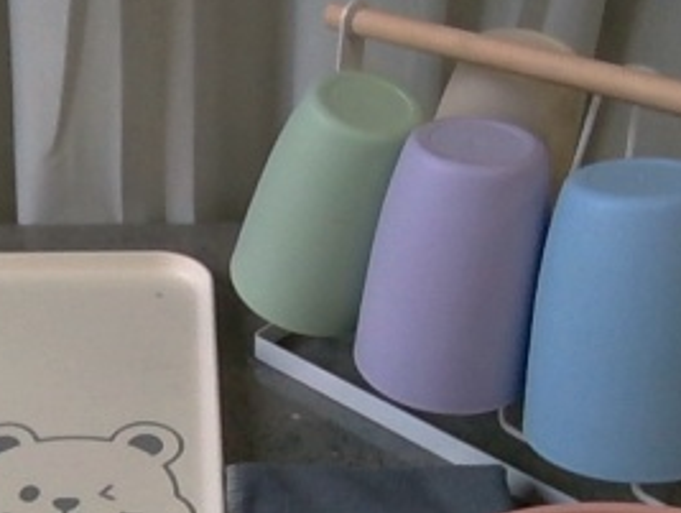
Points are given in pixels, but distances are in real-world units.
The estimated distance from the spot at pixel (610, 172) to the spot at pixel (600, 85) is 90 mm.
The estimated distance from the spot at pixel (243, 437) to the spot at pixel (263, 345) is 68 mm.
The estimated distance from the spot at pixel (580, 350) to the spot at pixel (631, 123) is 128 mm.
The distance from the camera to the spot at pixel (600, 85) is 468 mm.
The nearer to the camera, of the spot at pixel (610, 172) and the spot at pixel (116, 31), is the spot at pixel (610, 172).
